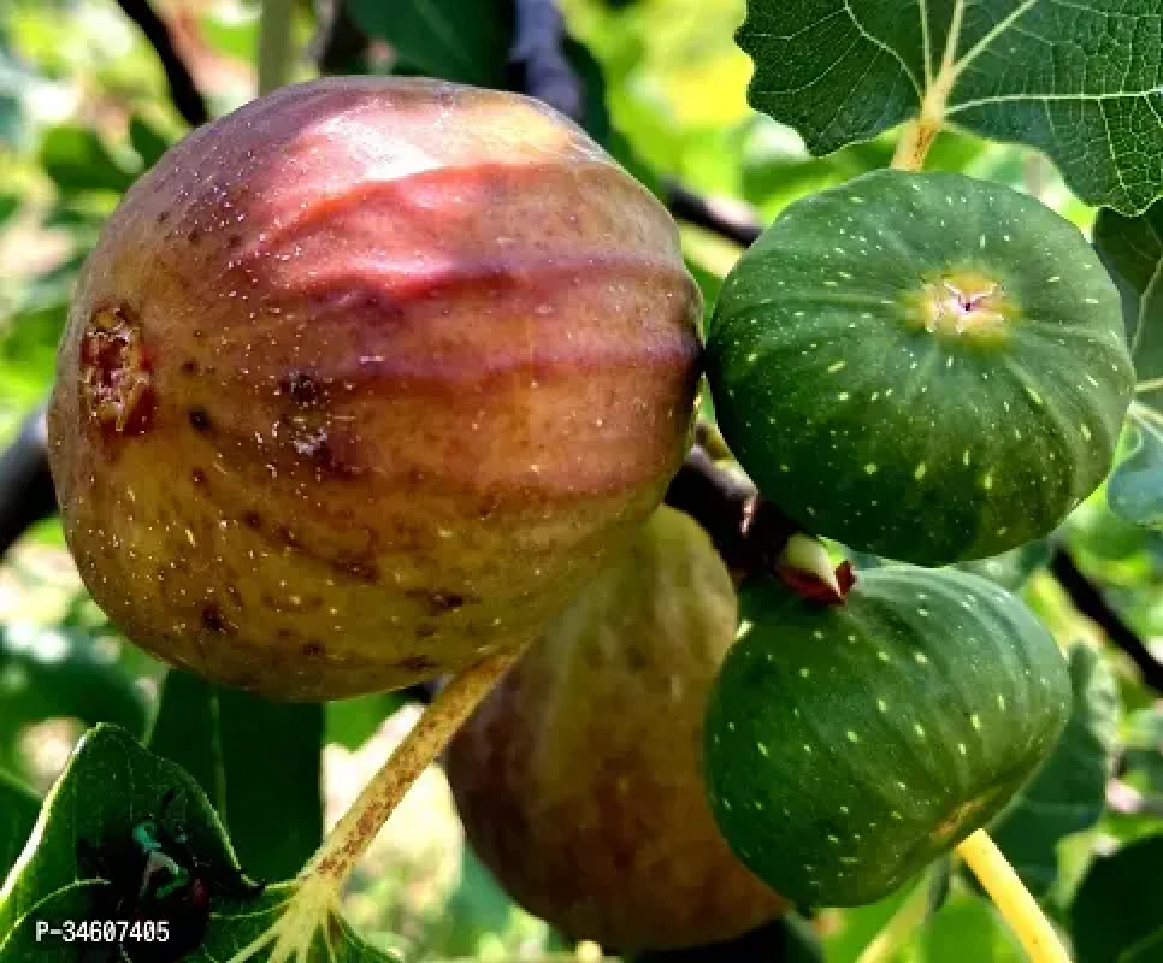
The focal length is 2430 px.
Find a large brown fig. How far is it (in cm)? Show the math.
Pixel: (369, 386)
Endpoints: (85, 579), (648, 193)
Size in the image = √((648 − 85)² + (579 − 193)²) = 683 px
Actual size ≈ 5.2 cm
Distance from the camera = focal length × actual size ÷ size in the image = 2430 × 5.2 ÷ 683 = 18.5 cm
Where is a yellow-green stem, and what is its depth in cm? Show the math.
Pixel: (403, 769)
Endpoints: (316, 877), (518, 651)
Size in the image = √((518 − 316)² + (877 − 651)²) = 303 px
Actual size ≈ 2.6 cm
Distance from the camera = focal length × actual size ÷ size in the image = 2430 × 2.6 ÷ 303 = 20.9 cm
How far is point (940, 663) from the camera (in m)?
0.20
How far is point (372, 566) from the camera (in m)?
0.18
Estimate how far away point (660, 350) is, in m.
0.19
